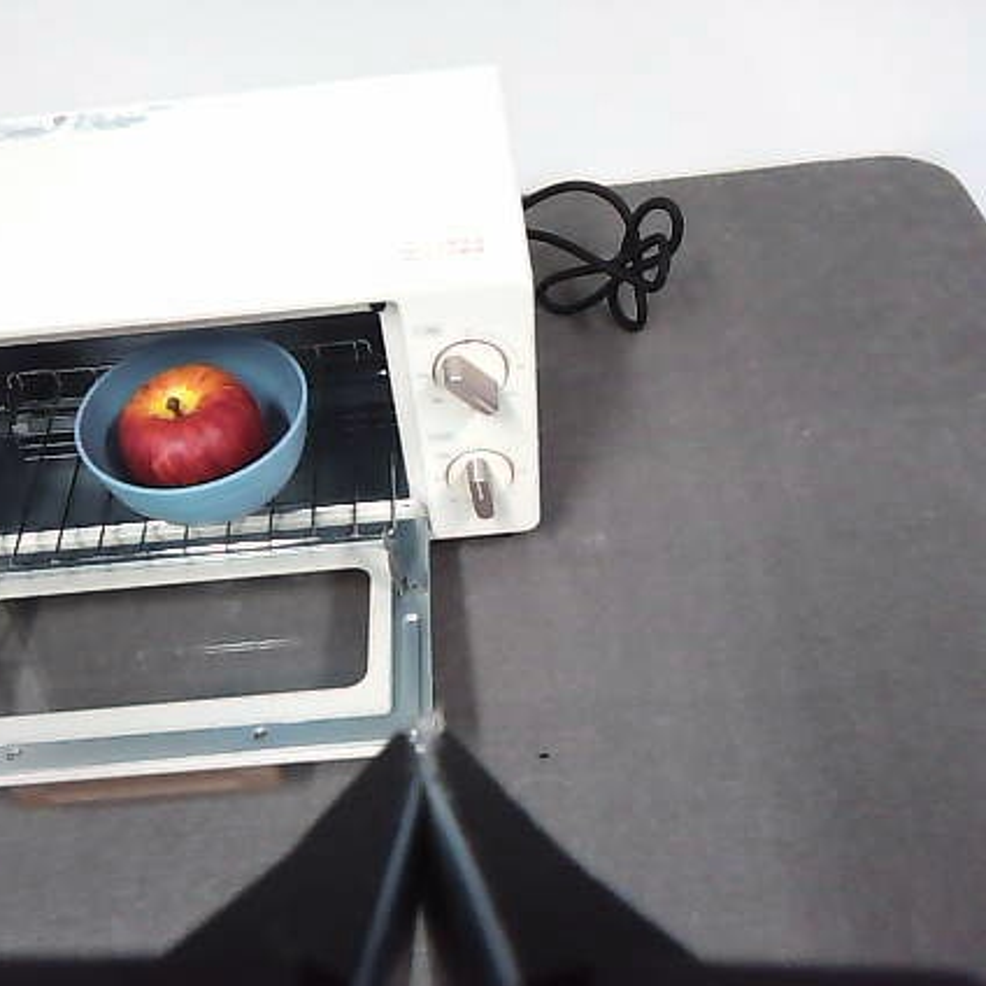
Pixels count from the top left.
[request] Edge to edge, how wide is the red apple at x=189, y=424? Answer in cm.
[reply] 7.5 centimetres
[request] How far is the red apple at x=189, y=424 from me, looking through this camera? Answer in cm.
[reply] 52.1 centimetres
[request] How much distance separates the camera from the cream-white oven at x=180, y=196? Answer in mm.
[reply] 543 millimetres
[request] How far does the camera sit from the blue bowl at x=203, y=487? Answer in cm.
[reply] 50.5 centimetres
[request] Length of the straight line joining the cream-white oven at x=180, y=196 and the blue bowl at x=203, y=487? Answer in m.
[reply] 0.159 metres
